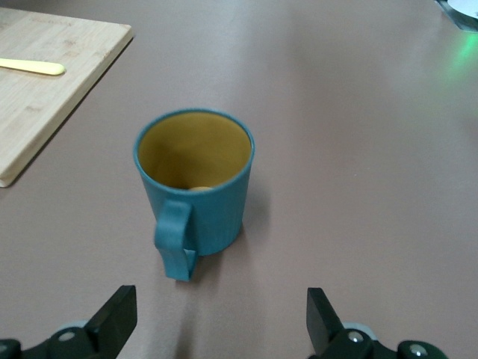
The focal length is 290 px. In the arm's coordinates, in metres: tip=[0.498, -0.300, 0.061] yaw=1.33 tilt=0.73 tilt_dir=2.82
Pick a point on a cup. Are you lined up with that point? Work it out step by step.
Cup: at (196, 183)
Spot straight below the gripper: (222, 317)
Offset right in the picture ≈ -0.029 m
Offset up in the picture ≈ 0.117 m
Picture right, in the arm's axes = (cos(yaw), sin(yaw)) = (cos(1.33), sin(1.33)) = (0.238, 0.971)
Picture up, in the arm's axes = (-sin(yaw), cos(yaw)) = (-0.971, 0.238)
Move = offset right × picture right + offset up × picture up = -0.029 × (0.238, 0.971) + 0.117 × (-0.971, 0.238) = (-0.121, 0.000) m
Goal = tip + move = (0.498, -0.300) + (-0.121, 0.000) = (0.377, -0.300) m
Distance to move = √((-0.121)² + 0.000²) = 0.121 m
Lined up (within 0.02 m)? 0.121 ≥ 0.02, so no
